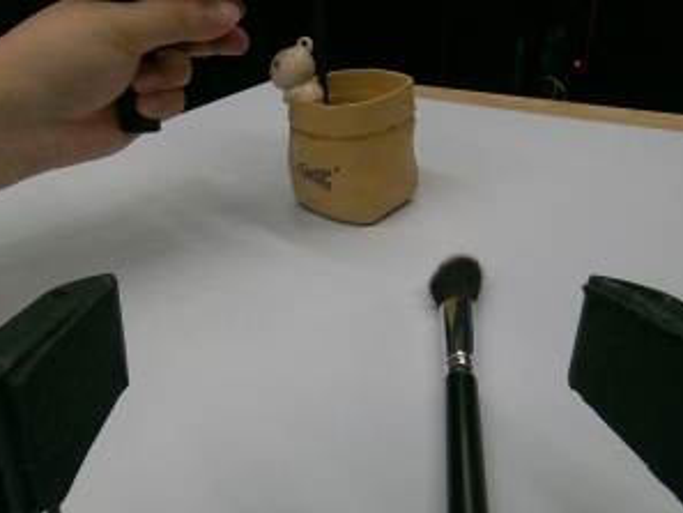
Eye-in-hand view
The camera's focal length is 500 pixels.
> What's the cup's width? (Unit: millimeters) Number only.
75
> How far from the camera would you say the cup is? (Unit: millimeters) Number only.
283
